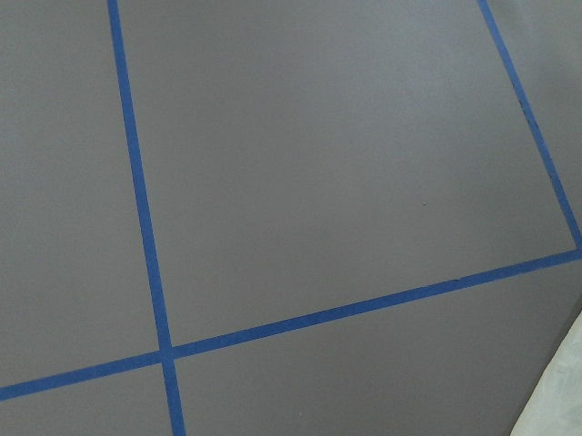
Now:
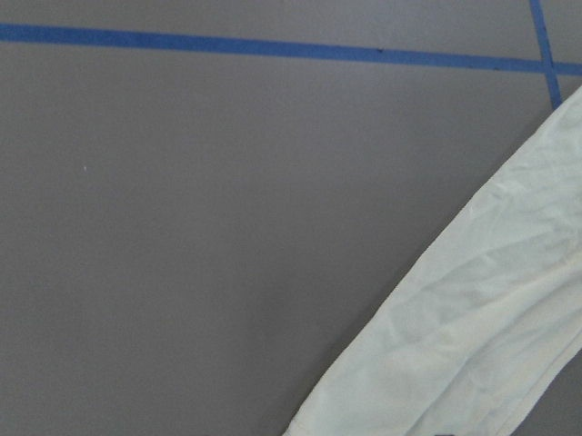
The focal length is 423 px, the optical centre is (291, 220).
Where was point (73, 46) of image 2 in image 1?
[276, 335]
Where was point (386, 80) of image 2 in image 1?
[466, 300]
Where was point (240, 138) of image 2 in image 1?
[381, 369]
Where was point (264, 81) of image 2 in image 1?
[388, 325]
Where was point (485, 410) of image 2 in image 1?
out of view
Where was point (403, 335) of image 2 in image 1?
out of view
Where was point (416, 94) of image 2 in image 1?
[489, 304]
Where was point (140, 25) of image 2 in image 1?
[309, 310]
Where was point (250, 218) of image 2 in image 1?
[398, 422]
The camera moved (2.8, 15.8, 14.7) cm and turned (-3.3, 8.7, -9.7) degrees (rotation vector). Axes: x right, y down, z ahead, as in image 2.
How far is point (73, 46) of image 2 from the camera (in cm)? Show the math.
Match in image 1: (276, 335)
Lens distortion: small
Corrected for the turn = (276, 335) rotated by (3.3, -8.7, 9.7) degrees = (194, 302)
Disparity in y = 302 − 46 = 256 px
Pixels from centre = 302 − 220 = 82 px
Depth = (focal length × move down − pixels from centre × move ahead) / disparity = (423 × 15.8 − 82 × 14.7) / 256 = (6683.4 − 1205.4) / 256 = 5478 / 256 = 21.4 cm
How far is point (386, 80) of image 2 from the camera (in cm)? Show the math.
Match in image 1: (466, 300)
Lens distortion: small
Corrected for the turn = (466, 300) rotated by (3.3, -8.7, 9.7) degrees = (381, 293)
Disparity in y = 293 − 80 = 213 px
Pixels from centre = 293 − 220 = 73 px
Depth = (focal length × move down − pixels from centre × move ahead) / disparity = (423 × 15.8 − 73 × 14.7) / 213 = (6683.4 − 1073.1) / 213 = 5610.3 / 213 = 26.3 cm
